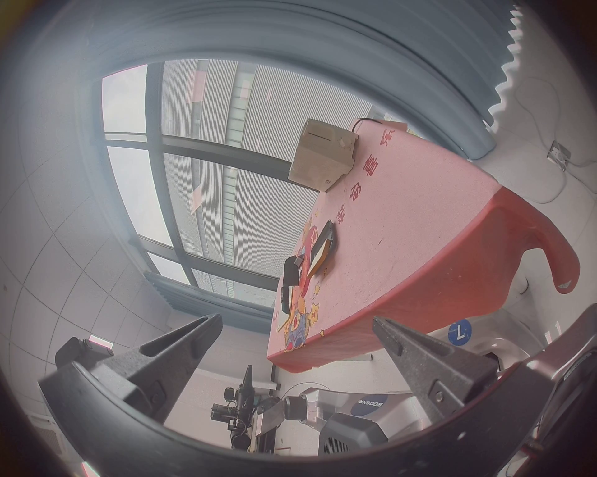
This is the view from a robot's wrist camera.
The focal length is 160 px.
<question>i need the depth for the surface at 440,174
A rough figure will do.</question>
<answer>That's 0.14 m.</answer>
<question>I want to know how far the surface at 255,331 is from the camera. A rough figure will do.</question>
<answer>Around 3.22 m.</answer>
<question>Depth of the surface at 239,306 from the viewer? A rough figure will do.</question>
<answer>Around 2.29 m.</answer>
